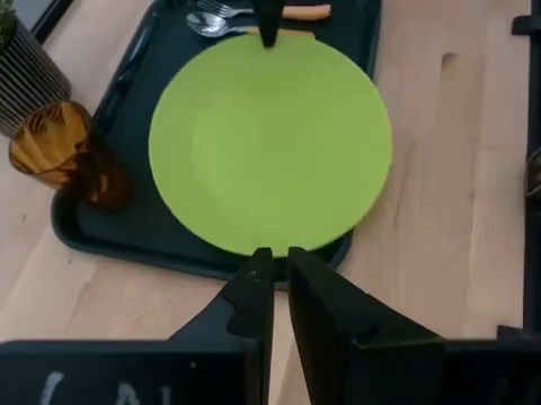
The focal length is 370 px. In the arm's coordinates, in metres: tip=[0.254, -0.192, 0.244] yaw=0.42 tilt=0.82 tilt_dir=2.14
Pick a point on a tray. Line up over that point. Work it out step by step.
Tray: at (139, 235)
Where the gripper would land: (303, 347)
Error right in the image ≈ -0.180 m
Error up in the image ≈ 0.125 m
Image right, in the arm's axes = (cos(yaw), sin(yaw)) = (cos(0.42), sin(0.42)) = (0.913, 0.408)
Image up, in the arm's axes = (-sin(yaw), cos(yaw)) = (-0.408, 0.913)
Move = error right × image right + error up × image up = -0.180 × (0.913, 0.408) + 0.125 × (-0.408, 0.913) = (-0.215, 0.041) m
Target = tip + move = (0.254, -0.192) + (-0.215, 0.041) = (0.039, -0.151) m
Distance to move = √((-0.215)² + 0.041²) = 0.219 m
Lined up before moving (within 0.02 m)? 0.219 ≥ 0.02, so no
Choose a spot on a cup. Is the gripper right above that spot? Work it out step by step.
Cup: at (61, 125)
Where the gripper would land: (303, 347)
Error right in the image ≈ -0.246 m
Error up in the image ≈ 0.226 m
Image right, in the arm's axes = (cos(yaw), sin(yaw)) = (cos(0.42), sin(0.42)) = (0.913, 0.408)
Image up, in the arm's axes = (-sin(yaw), cos(yaw)) = (-0.408, 0.913)
Move = error right × image right + error up × image up = -0.246 × (0.913, 0.408) + 0.226 × (-0.408, 0.913) = (-0.317, 0.106) m
Target = tip + move = (0.254, -0.192) + (-0.317, 0.106) = (-0.063, -0.086) m
Distance to move = √((-0.317)² + 0.106²) = 0.334 m
Lined up (within 0.02 m)? 0.334 ≥ 0.02, so no
